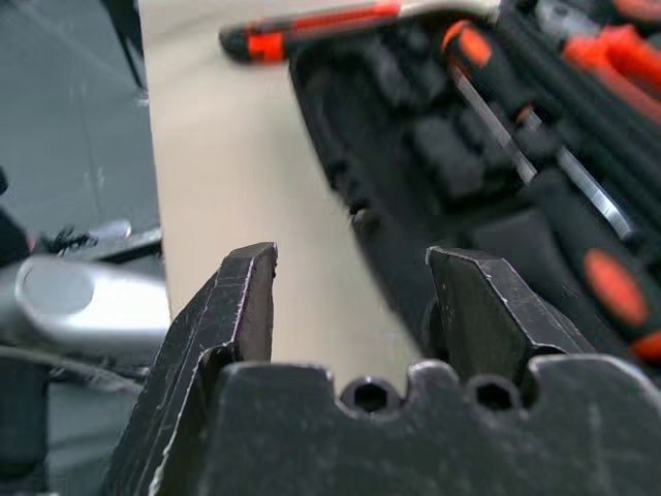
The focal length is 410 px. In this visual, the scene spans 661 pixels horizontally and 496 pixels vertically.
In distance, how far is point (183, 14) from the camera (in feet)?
1.11

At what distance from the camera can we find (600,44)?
0.24m

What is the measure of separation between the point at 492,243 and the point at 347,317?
73mm

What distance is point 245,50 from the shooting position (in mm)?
288

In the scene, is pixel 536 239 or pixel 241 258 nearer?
pixel 241 258

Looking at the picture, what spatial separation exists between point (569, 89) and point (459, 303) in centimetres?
19.1

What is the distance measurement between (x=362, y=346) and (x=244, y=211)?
0.10m

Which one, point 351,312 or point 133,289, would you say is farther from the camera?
point 133,289

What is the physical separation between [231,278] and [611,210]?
0.20m

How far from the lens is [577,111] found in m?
0.22

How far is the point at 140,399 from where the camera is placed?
6.5cm

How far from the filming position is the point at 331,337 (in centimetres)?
18.5

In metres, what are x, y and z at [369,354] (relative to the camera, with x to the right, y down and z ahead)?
(0.019, 0.048, 0.180)

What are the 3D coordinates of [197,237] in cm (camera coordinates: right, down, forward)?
(-6.9, -0.5, 21.9)

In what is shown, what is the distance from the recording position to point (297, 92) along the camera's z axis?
240 millimetres

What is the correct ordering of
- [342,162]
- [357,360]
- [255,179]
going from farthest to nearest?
[255,179], [342,162], [357,360]

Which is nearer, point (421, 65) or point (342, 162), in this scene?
point (342, 162)

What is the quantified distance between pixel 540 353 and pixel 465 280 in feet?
0.09

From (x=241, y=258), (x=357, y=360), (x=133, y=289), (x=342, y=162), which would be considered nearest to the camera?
(x=241, y=258)

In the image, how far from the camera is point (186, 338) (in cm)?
6.6

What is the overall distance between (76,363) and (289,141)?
28.7 centimetres

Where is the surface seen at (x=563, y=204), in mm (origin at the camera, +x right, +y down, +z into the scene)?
(110, -20, 191)

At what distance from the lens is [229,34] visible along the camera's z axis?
29.3cm
